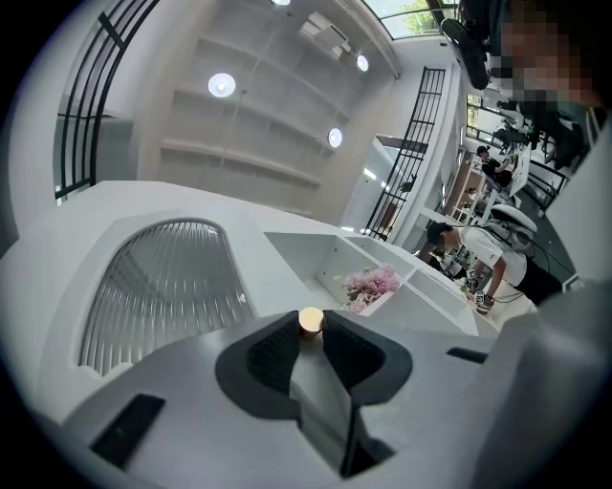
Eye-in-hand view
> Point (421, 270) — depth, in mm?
570 mm
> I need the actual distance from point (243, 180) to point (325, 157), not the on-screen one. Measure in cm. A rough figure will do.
330 cm
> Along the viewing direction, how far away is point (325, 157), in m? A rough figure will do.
5.28 m
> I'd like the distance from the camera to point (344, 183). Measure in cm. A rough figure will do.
554 cm
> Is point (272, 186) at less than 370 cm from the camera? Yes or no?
no
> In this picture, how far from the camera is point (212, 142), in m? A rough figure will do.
2.98 m
